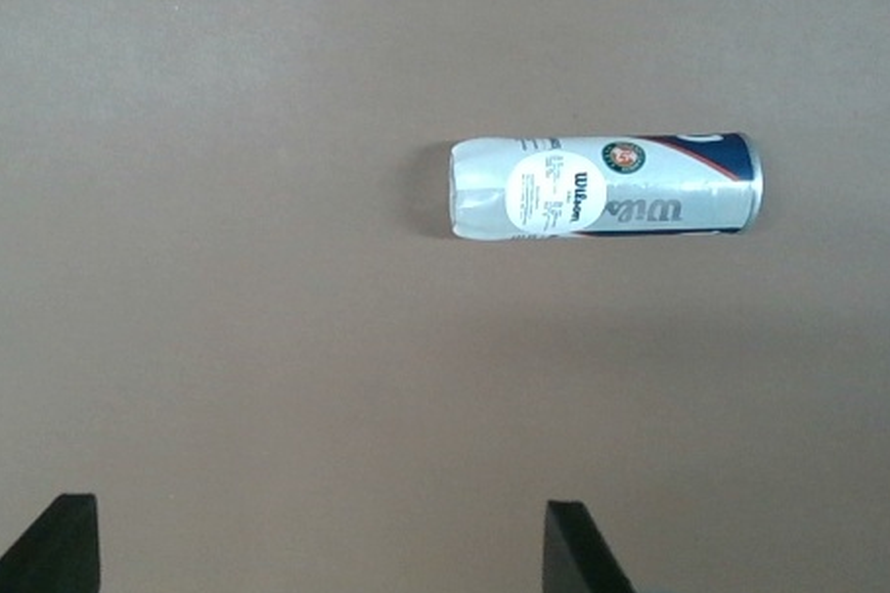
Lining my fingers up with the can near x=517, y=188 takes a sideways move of 4.4 inches right.
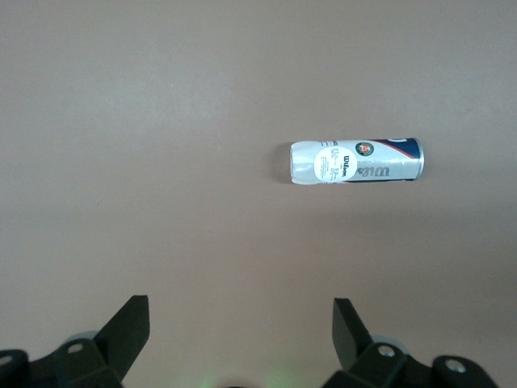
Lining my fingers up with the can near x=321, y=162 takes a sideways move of 4.3 inches right.
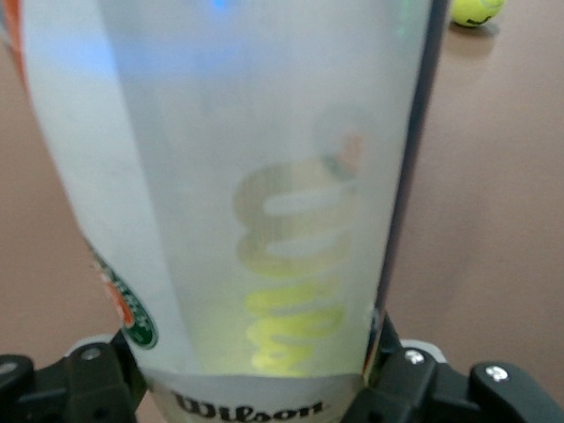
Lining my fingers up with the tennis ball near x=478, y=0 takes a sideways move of 8.7 inches right.
